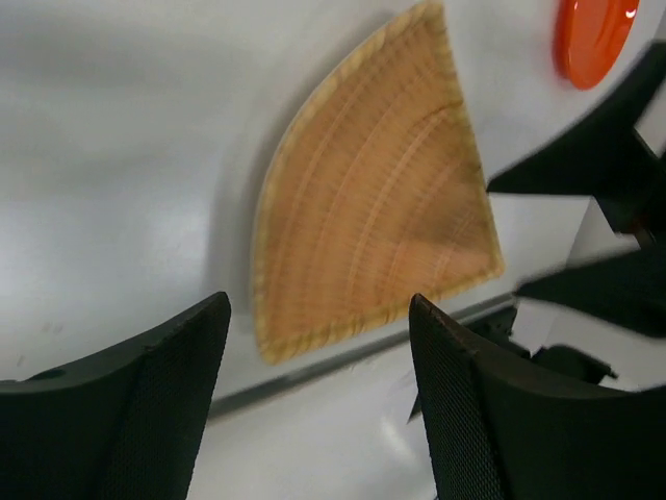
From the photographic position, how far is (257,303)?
234mm

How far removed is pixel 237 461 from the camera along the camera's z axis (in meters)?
0.32

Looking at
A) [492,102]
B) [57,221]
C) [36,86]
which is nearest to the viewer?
[36,86]

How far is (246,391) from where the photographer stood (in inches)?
11.89

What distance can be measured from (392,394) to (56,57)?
40.0cm

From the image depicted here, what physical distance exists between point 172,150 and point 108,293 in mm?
81

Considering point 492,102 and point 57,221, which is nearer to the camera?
point 57,221

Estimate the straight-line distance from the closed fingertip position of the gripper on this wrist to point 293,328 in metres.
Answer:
0.12

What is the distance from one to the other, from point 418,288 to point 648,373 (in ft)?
1.78

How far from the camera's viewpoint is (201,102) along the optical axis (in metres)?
0.20

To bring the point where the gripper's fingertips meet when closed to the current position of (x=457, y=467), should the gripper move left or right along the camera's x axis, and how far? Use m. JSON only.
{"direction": "right", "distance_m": 0.033}

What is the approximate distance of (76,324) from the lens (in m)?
0.20

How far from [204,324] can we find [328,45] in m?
0.19

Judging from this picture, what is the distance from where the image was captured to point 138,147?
0.19m

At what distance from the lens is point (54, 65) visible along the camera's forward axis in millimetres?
162

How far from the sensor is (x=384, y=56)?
23.4cm

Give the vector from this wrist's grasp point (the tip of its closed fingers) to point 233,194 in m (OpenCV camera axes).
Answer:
(-0.051, -0.051, 0.086)

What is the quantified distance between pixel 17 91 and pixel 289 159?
121 millimetres

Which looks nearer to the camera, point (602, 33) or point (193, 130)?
point (193, 130)

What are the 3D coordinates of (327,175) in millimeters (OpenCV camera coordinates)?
(-4, -51, 265)

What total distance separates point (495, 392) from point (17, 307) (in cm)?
20.8

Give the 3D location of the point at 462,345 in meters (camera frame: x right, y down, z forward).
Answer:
(0.030, 0.021, 0.095)

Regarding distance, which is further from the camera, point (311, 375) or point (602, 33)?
point (602, 33)

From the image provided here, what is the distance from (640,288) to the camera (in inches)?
7.86

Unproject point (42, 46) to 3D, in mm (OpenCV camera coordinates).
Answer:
(-113, -81, 158)

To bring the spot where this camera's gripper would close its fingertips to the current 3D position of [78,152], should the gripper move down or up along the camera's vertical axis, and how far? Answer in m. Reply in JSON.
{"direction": "up", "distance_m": 0.061}

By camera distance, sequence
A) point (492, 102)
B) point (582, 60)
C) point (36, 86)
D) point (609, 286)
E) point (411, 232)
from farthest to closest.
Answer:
point (582, 60) → point (492, 102) → point (411, 232) → point (609, 286) → point (36, 86)
